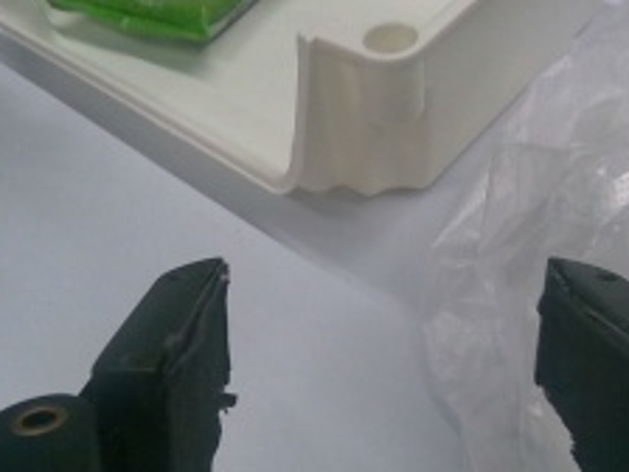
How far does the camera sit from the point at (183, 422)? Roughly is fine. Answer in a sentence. The point at (183, 422) appears at a camera distance of 7 cm.
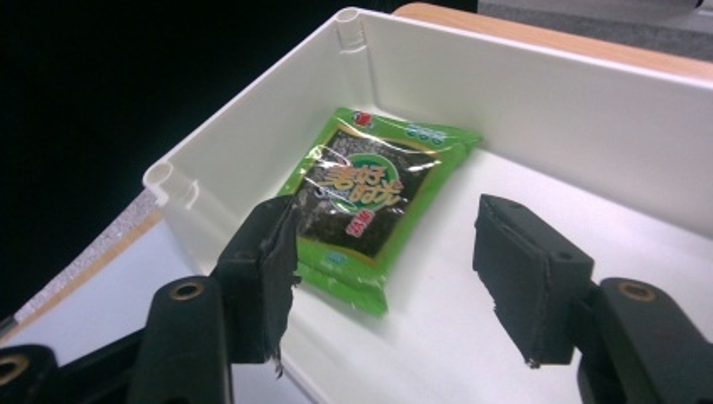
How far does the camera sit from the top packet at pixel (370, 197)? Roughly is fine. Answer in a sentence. The top packet at pixel (370, 197) appears at a camera distance of 24 cm.
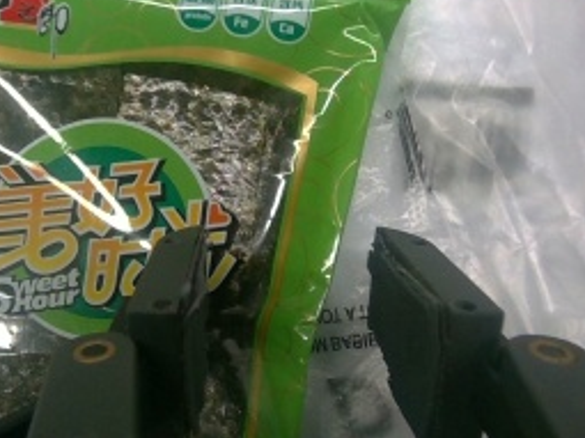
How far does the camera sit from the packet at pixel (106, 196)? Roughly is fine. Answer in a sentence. The packet at pixel (106, 196) appears at a camera distance of 11 cm.
